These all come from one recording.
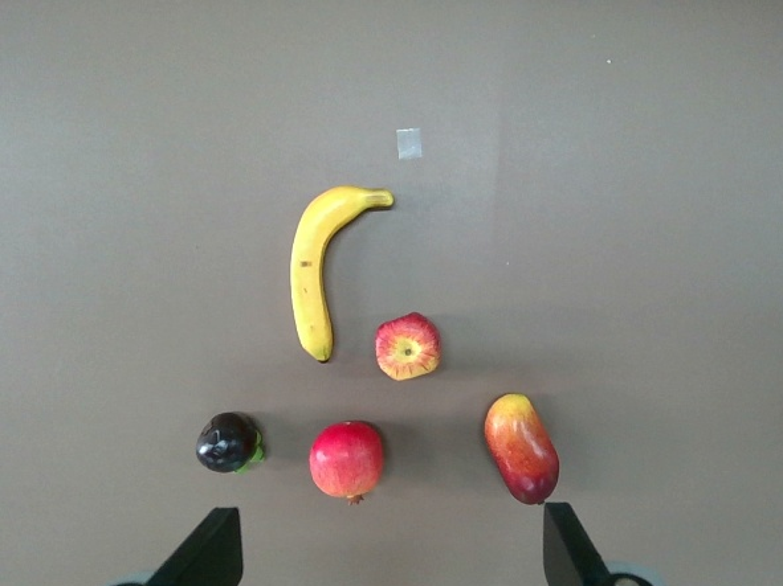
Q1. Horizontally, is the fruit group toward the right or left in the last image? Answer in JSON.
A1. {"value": "right"}

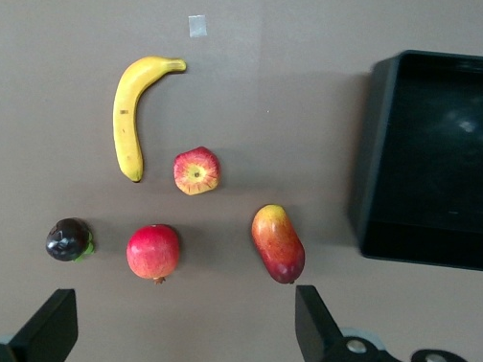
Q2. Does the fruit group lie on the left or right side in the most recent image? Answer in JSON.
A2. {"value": "left"}

